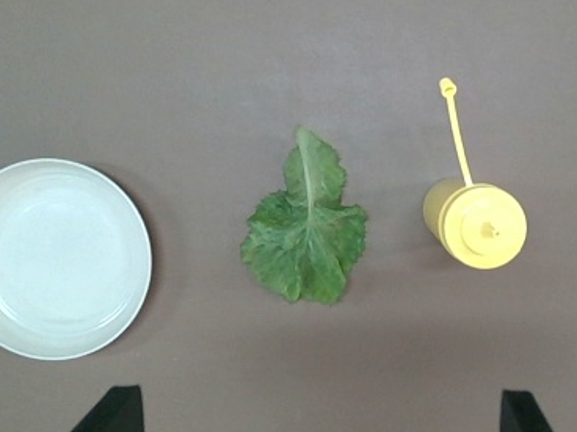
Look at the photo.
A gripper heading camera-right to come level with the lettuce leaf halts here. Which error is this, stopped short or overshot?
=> overshot
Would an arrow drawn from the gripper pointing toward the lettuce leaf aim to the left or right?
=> left
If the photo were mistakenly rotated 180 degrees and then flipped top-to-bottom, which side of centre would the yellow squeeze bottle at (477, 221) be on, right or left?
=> left
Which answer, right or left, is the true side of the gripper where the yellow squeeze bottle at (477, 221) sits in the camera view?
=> right
